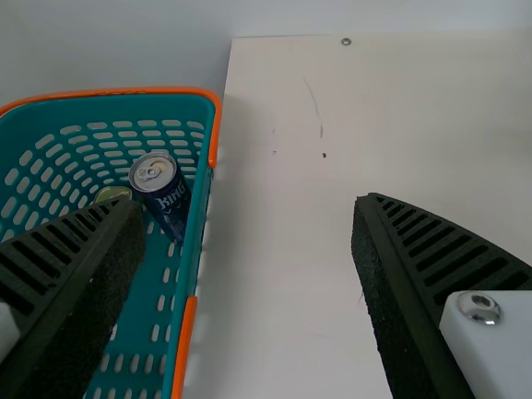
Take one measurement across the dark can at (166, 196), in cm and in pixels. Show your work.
Actual span: about 5.2 cm
Edge pixels: (147, 207), (187, 185)
Span in pixels = sqrt((187 - 147)^2 + (207 - 185)^2) = 46 px
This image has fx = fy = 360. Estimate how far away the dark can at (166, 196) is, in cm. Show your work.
Distance from the camera = focal length * actual span / span in pixels = 360 * 5.2 / 46 = 40.7 cm
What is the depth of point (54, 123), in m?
0.460
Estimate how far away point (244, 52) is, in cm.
52.7
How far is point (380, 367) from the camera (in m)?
0.297
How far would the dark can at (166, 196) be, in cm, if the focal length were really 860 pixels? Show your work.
Distance from the camera = focal length * actual span / span in pixels = 860 * 5.2 / 46 = 97.2 cm
